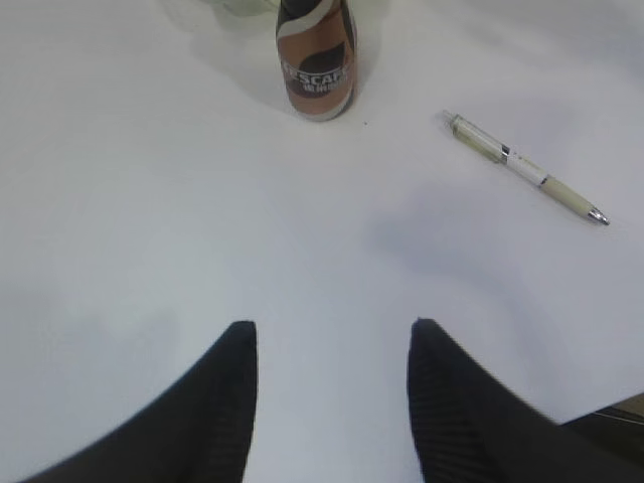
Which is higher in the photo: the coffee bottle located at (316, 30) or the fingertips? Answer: The coffee bottle located at (316, 30).
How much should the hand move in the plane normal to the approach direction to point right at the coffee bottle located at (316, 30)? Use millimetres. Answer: Left: 8 millimetres, then up: 75 millimetres.
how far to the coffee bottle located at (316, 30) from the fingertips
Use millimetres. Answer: 246 millimetres.
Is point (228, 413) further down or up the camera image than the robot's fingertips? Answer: Down.
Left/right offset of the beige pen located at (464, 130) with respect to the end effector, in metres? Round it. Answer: Right: 0.11 metres.
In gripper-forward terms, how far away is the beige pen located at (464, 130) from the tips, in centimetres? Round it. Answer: 29 centimetres.
